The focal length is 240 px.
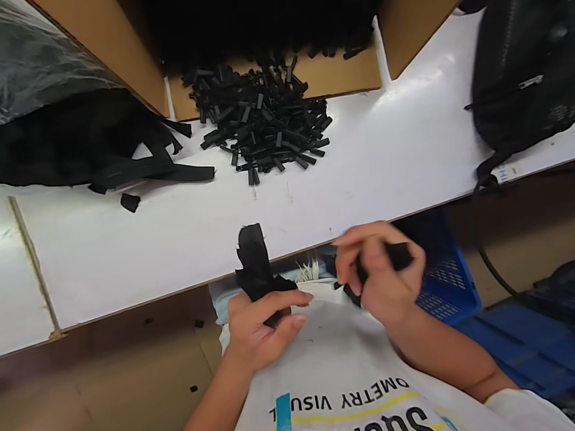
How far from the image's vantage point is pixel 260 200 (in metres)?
0.393

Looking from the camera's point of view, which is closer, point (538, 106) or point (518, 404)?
point (518, 404)

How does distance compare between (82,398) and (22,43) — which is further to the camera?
(82,398)

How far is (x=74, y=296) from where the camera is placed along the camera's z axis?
0.377 m

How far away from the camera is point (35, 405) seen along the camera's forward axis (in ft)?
4.702

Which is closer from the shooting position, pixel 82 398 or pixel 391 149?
pixel 391 149

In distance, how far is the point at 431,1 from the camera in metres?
0.274

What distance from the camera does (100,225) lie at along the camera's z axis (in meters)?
0.376

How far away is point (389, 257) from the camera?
208 mm

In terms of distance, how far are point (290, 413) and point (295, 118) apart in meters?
0.384

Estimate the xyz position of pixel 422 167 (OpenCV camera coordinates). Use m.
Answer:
(0.227, -0.081, 0.410)

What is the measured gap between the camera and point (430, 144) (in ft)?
1.345

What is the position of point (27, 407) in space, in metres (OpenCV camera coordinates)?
(-1.516, 1.116, 1.413)

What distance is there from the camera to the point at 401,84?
39.8 cm

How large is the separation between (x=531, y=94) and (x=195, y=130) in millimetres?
486

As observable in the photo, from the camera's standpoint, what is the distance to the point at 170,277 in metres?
0.396

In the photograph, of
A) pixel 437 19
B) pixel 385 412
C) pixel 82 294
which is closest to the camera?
pixel 385 412

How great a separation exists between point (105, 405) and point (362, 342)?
4.927 ft

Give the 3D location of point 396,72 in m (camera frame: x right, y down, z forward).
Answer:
(0.165, -0.216, 0.367)

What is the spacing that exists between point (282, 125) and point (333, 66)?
5.30 inches

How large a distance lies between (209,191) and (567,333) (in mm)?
1458

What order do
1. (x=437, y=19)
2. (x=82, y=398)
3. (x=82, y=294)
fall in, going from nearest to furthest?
(x=437, y=19) → (x=82, y=294) → (x=82, y=398)

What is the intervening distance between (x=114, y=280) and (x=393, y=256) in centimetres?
41.2
